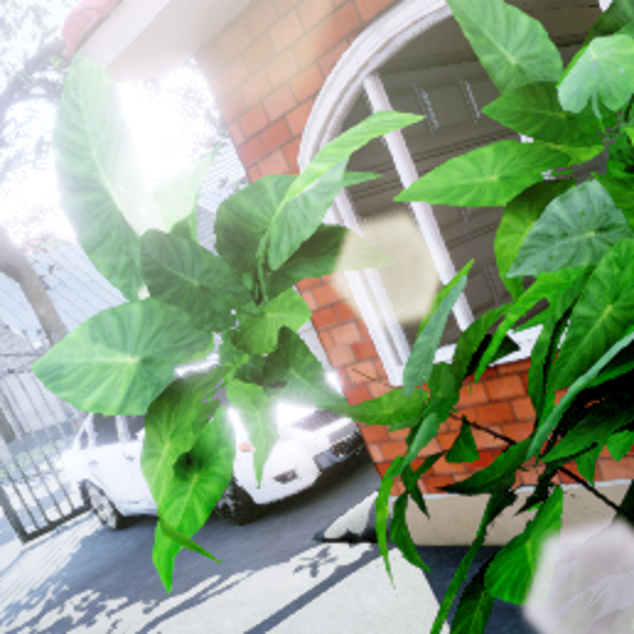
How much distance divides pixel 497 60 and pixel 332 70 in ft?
7.47

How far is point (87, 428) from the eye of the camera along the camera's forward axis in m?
9.34

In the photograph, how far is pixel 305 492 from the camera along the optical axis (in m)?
7.41

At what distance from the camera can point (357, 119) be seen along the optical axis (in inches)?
205

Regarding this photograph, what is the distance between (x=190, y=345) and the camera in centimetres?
139

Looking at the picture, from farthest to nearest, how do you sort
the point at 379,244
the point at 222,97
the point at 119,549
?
the point at 119,549
the point at 379,244
the point at 222,97

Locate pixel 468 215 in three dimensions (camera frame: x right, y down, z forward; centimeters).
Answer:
(111, -71, 563)

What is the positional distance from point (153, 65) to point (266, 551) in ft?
11.4

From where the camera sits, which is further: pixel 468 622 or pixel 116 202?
pixel 116 202

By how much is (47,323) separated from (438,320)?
1961cm

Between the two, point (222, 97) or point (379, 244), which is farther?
point (379, 244)

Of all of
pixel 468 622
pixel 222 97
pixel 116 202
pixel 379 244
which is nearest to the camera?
pixel 468 622

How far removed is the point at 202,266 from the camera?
4.78ft

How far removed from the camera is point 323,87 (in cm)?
406

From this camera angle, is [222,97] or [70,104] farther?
[222,97]

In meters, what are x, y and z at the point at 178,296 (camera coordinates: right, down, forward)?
(-0.22, -0.03, 1.40)

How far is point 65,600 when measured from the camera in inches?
289

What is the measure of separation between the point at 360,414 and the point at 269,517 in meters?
6.05

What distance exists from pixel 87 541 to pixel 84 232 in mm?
8976

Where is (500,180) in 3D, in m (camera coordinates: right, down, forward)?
(0.44, -0.32, 1.86)

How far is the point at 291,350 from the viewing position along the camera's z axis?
1705mm

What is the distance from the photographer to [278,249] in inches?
57.2

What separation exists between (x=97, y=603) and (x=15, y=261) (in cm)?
1415
